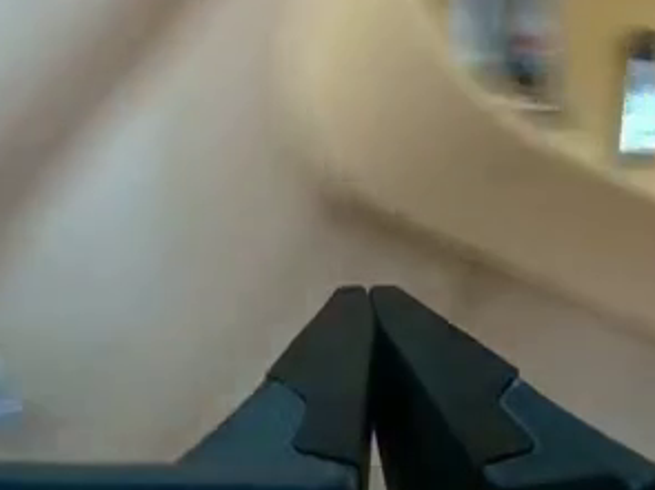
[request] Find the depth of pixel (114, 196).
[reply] 15.1 centimeters
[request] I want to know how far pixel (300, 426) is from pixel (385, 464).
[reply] 3.4 centimeters
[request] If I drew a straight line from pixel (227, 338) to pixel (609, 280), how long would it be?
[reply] 8.0 centimeters
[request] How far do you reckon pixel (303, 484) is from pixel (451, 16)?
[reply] 16.5 centimeters
